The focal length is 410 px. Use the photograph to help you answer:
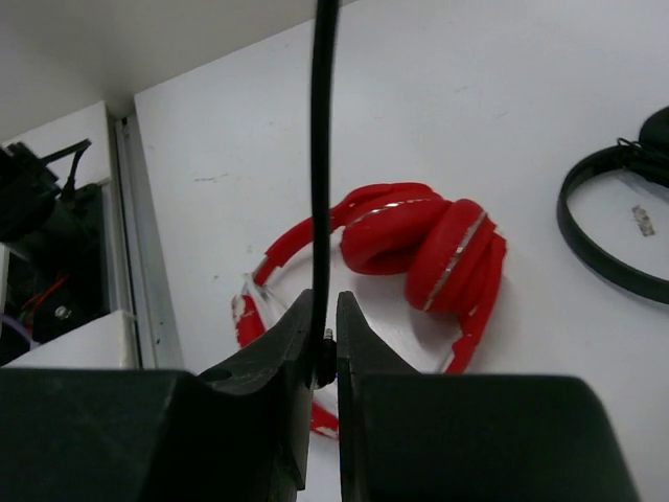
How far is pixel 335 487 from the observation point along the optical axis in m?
0.061

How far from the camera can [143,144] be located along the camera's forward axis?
53.1 cm

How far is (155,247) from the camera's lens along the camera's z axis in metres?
0.431

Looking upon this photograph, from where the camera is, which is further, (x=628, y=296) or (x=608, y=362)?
(x=628, y=296)

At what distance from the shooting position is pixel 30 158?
0.339 metres

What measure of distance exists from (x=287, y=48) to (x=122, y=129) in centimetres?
27.0

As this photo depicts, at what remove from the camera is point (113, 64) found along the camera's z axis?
1.881 feet

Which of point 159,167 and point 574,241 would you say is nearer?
point 574,241

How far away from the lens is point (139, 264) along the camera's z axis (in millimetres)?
427

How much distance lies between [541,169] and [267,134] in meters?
0.305

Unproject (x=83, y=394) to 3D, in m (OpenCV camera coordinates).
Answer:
(-0.021, 0.012, 0.032)

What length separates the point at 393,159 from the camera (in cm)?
42.4

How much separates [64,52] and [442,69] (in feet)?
1.629

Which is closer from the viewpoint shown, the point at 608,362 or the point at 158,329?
the point at 608,362

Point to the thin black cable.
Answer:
[322, 157]

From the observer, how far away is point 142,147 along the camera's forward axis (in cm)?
55.0

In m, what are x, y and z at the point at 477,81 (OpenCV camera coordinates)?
(0.155, -0.194, 0.473)
